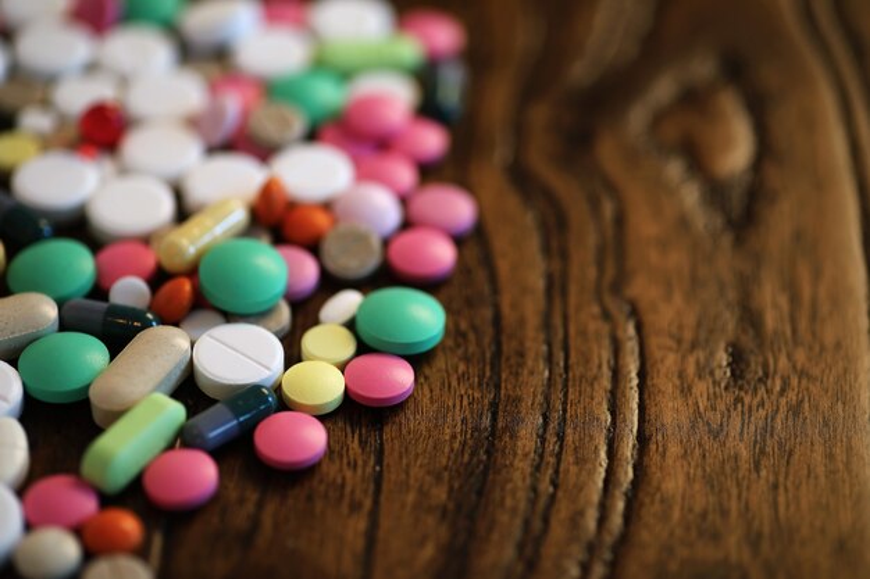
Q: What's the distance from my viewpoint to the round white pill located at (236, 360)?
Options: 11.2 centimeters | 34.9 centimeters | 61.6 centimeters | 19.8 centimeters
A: 19.8 centimeters
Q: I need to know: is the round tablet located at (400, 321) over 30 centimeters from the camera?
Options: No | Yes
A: No
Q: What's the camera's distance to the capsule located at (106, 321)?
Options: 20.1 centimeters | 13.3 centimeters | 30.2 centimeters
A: 20.1 centimeters
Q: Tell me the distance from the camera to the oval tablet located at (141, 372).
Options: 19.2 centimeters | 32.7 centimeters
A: 19.2 centimeters
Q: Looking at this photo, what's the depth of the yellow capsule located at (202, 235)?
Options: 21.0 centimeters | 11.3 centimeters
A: 21.0 centimeters
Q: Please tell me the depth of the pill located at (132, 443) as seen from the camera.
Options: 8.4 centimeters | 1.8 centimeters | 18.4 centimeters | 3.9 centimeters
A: 18.4 centimeters
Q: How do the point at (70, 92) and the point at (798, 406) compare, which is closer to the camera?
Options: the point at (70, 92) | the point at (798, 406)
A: the point at (798, 406)
